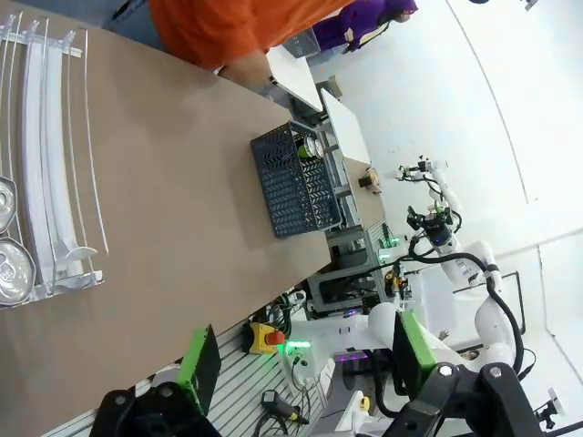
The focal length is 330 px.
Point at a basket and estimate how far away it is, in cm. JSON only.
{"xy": [296, 184], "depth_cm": 82.6}
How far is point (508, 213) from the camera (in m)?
3.648
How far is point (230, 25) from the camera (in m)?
0.603
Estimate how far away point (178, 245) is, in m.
0.549
